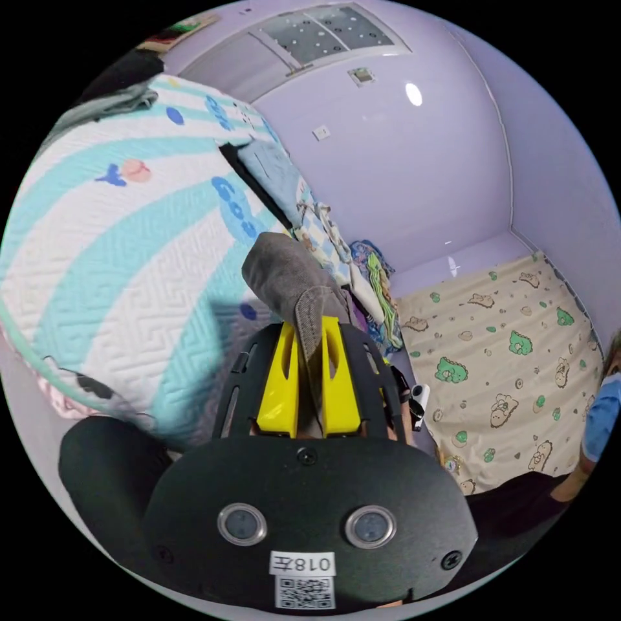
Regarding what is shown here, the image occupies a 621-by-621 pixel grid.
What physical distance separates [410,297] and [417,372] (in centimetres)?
91.1

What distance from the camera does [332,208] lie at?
1727 millimetres

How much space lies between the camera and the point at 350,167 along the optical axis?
1.383 metres

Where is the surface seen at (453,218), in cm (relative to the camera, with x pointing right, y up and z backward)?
(177.4, 120.2, -167.0)

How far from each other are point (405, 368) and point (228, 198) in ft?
6.001

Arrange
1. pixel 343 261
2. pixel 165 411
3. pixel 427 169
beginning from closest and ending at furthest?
pixel 165 411
pixel 343 261
pixel 427 169

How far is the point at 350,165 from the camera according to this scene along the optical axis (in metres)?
1.374

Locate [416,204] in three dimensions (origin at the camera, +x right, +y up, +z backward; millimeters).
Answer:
(1166, 1242, -1617)

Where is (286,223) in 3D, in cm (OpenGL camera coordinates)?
(-10.3, 36.8, -67.4)

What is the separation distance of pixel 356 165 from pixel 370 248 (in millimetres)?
934

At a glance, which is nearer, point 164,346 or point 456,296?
point 164,346

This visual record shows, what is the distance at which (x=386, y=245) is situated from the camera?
6.728 ft

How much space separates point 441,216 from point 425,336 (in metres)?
1.475

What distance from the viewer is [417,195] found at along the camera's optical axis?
5.027ft

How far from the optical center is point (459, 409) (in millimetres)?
1090

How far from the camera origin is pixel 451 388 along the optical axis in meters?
1.209

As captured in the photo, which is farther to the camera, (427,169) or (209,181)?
(427,169)

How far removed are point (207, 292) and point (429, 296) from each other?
85.14 inches

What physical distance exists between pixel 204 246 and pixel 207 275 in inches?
2.47

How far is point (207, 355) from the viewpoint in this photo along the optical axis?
8.93 inches

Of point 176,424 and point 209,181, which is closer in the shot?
point 176,424

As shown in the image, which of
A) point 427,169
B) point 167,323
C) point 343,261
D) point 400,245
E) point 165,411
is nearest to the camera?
point 165,411

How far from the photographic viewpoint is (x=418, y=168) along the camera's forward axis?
1.306 m
